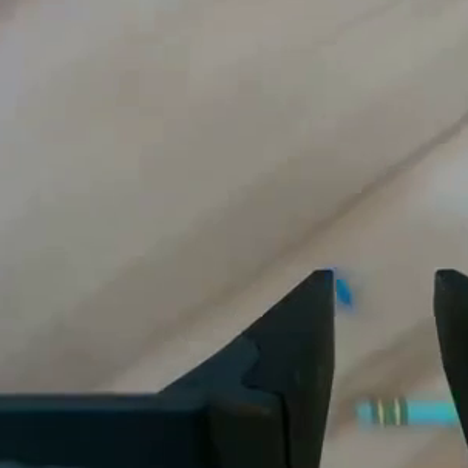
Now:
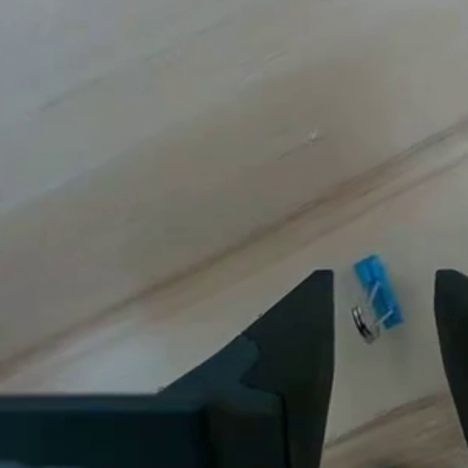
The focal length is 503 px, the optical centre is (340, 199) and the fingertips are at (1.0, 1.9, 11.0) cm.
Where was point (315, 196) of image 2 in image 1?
[301, 230]
